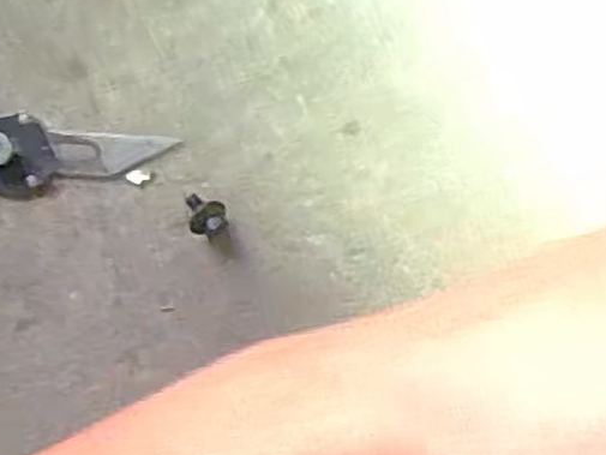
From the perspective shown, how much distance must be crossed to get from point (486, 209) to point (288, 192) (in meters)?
0.086

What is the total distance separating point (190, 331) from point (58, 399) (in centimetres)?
6.4

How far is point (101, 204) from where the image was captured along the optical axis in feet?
1.242

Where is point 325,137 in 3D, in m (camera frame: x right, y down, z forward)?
(0.010, -0.039, 0.377)

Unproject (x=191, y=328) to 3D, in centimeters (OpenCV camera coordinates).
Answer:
(-4.9, 4.4, 38.3)

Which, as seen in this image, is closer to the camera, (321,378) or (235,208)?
(321,378)

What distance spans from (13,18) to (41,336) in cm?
14.1

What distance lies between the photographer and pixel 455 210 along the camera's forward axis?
383 millimetres

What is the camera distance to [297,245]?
14.97 inches

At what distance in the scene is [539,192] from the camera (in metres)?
0.388

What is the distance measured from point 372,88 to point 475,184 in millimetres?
61

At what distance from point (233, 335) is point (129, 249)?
0.196ft

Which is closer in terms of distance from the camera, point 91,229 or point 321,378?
point 321,378

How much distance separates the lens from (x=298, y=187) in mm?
378

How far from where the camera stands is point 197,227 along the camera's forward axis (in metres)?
0.365

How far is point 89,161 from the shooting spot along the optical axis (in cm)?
36.8

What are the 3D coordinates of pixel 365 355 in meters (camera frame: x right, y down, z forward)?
(0.012, 0.025, 0.169)

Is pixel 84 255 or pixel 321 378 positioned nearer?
pixel 321 378

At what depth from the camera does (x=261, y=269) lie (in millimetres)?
382

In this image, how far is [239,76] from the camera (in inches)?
14.65

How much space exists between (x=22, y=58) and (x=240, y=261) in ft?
0.420
